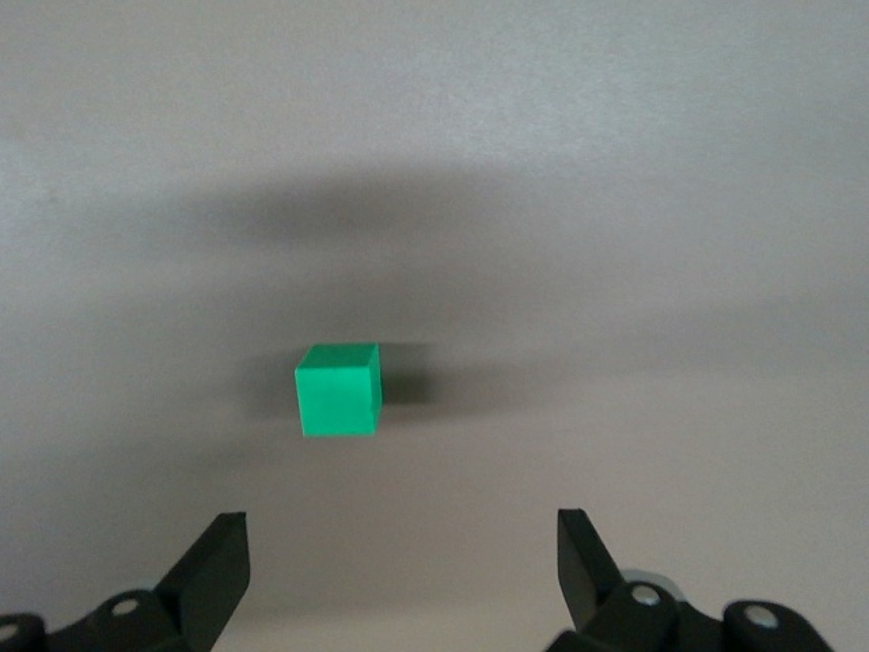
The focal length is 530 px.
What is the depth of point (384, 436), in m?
0.291
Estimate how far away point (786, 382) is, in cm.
27.6
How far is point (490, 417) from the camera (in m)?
0.286
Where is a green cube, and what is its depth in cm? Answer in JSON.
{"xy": [338, 389], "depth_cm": 24.4}
